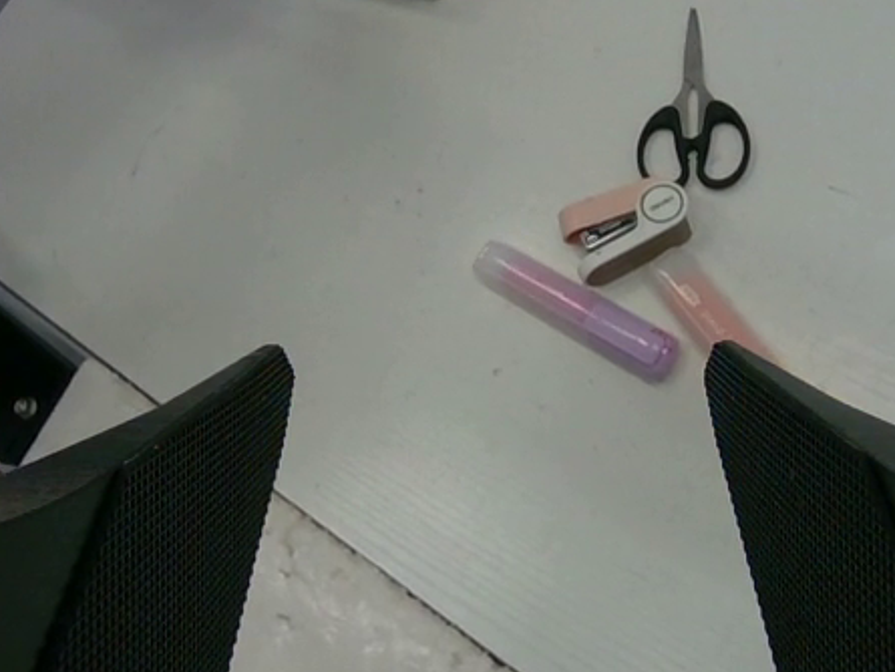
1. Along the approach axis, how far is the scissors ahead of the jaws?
246 mm.
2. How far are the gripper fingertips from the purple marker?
242 mm.
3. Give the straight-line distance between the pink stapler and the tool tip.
259 mm.
